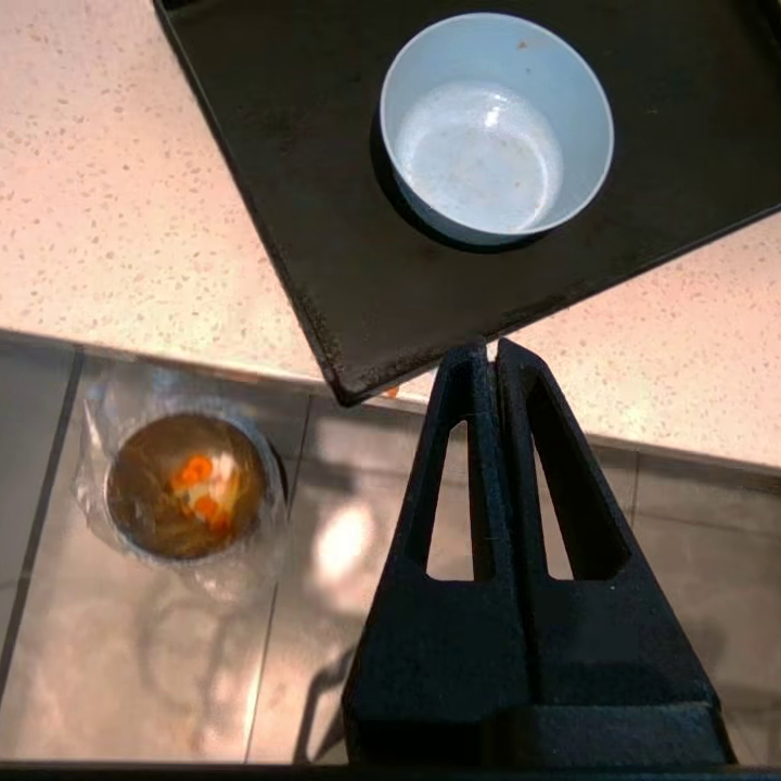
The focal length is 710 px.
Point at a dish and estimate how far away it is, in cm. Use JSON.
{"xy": [496, 126], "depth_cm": 39.1}
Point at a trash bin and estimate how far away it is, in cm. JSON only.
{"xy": [188, 488], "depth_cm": 89.0}
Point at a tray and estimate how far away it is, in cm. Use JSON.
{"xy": [712, 130], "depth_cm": 42.1}
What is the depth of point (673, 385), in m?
0.395
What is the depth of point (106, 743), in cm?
102.9
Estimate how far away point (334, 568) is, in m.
1.125
